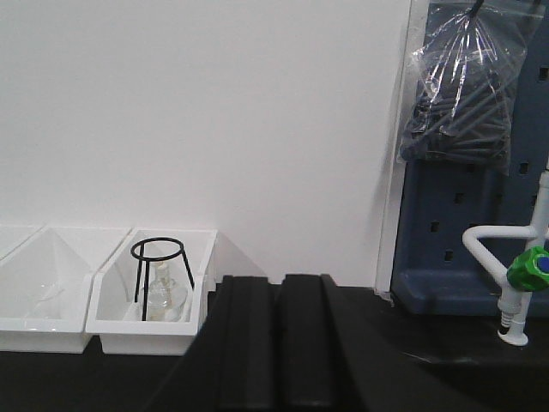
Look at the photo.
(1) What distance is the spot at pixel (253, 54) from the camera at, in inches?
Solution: Maybe 28 inches.
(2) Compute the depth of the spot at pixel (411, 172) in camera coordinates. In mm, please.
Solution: Maybe 743 millimeters.
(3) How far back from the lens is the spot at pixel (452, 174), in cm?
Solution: 74 centimeters from the camera.
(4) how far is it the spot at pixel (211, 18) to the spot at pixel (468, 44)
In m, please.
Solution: Roughly 0.41 meters in a straight line.
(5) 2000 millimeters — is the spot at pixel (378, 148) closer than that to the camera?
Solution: Yes.
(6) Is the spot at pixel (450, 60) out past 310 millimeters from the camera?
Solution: Yes.
